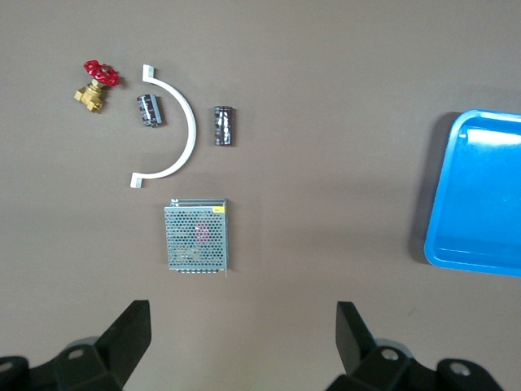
### Operator question: how far should I jog the arm left/right and up/down to center on the white curved bracket (centimetres)?
19.6 cm left and 6.7 cm up should do it.

### Hey, is the capacitor at (149,107) within 20 cm of your fingertips right now? Return a boolean.
false

### How far is it, along the gripper's heading, from the fingertips to the white curved bracket (centimetres)?
36.2 cm in the pointing direction.

